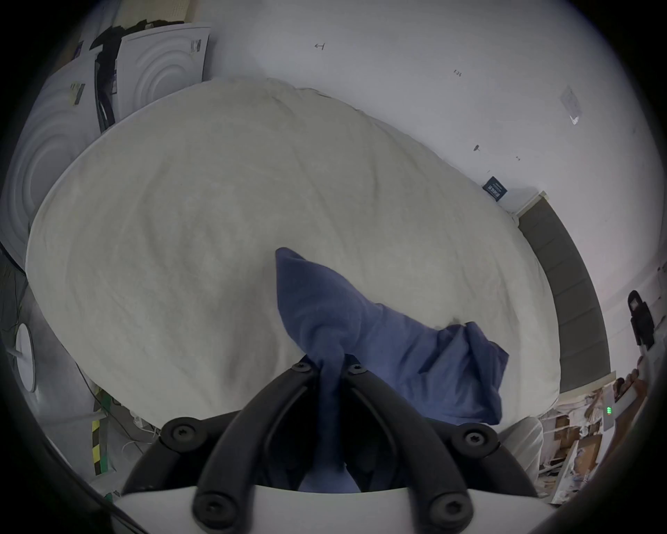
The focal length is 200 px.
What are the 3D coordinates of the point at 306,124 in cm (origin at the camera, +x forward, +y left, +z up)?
(44.3, 7.3, 38.7)

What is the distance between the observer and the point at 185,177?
0.24m

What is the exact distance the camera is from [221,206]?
0.792ft

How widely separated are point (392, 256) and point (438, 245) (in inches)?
5.83

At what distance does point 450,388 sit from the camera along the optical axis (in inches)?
8.49

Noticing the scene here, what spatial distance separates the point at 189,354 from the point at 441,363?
0.31 metres

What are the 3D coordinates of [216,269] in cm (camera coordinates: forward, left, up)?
(20.4, 13.5, -0.2)

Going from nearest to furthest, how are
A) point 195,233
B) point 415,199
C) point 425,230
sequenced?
point 195,233 < point 425,230 < point 415,199

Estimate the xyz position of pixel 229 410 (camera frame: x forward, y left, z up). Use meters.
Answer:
(0.145, 0.103, -0.140)

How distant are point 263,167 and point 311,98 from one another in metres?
0.60

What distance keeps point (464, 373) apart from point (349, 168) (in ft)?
1.46

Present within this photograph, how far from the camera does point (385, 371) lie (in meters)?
0.20

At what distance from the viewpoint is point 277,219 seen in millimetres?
265

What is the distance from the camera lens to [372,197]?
0.37 meters

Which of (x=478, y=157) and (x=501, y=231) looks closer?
(x=501, y=231)

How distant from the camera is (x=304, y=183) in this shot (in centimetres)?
31.6

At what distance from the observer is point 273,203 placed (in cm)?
27.5

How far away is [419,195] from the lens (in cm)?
45.7

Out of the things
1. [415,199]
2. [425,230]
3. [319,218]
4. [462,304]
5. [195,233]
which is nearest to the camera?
[195,233]

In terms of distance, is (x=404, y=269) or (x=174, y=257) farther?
(x=404, y=269)

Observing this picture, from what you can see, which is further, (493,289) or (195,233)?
(493,289)

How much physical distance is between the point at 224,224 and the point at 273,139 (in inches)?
9.64

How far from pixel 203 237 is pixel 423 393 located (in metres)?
0.34
